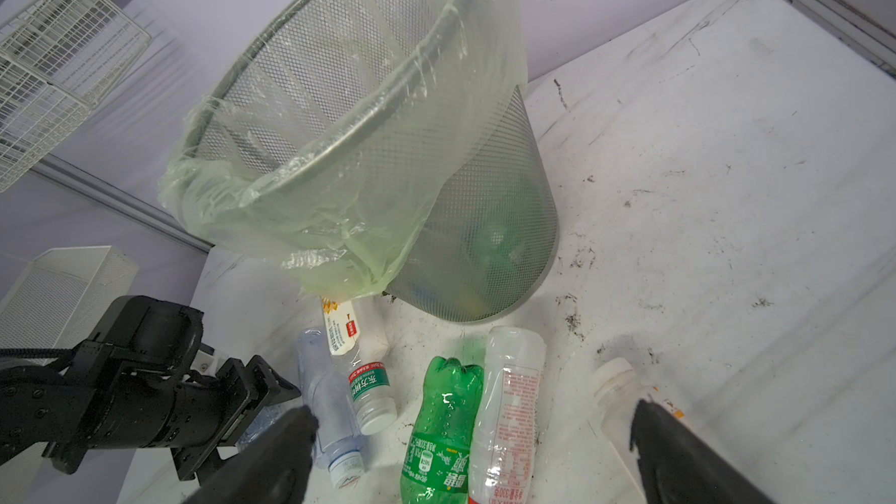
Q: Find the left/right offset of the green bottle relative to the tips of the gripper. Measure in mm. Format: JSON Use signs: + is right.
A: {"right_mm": -30}
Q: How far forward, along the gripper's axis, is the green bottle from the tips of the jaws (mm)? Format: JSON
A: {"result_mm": 117}
